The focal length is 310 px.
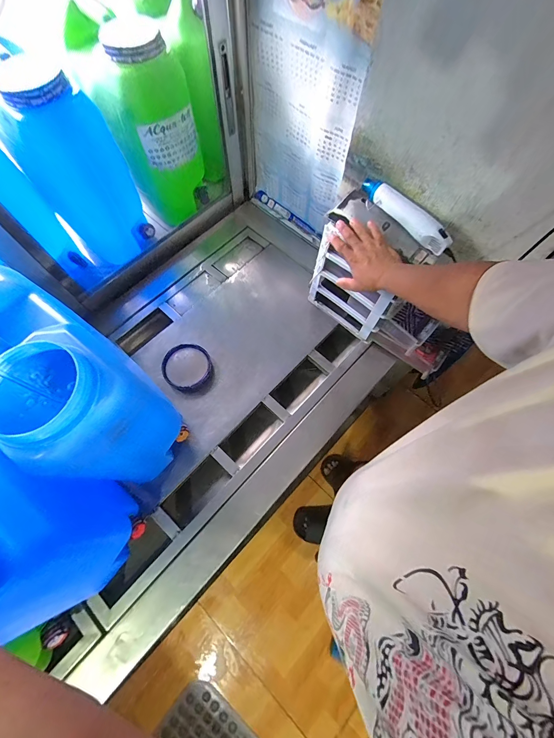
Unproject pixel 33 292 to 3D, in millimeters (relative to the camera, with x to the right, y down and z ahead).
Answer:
(-368, -116, 473)

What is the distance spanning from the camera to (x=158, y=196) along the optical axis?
0.874 meters

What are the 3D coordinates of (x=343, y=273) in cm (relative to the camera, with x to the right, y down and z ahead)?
(15.3, -22.0, 72.3)

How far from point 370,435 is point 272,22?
1.184 m

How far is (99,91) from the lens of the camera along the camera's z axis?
2.194ft

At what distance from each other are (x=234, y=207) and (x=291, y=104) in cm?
33.5

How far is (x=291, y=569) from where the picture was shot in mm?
1130

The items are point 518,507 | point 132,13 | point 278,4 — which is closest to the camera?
point 518,507

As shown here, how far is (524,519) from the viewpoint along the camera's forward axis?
0.659 ft

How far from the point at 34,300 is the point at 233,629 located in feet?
3.888

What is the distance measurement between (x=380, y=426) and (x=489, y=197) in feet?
2.831

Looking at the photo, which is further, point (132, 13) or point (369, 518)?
point (132, 13)

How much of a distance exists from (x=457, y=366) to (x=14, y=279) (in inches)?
41.24

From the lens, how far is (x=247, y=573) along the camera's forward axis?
1.133 metres

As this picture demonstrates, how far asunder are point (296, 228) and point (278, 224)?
0.193ft

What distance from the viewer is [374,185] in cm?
64.6

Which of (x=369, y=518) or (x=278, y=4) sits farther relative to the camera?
(x=278, y=4)

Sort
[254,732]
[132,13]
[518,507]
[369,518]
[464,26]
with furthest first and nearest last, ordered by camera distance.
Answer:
[254,732] > [132,13] > [464,26] > [369,518] > [518,507]

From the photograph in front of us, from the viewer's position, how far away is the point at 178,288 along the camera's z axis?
2.873ft

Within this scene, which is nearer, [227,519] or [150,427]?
[150,427]

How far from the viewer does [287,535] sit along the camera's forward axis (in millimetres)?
1164

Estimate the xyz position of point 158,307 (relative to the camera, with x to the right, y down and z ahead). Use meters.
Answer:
(-0.324, -0.169, 0.857)

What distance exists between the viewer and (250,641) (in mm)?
1059
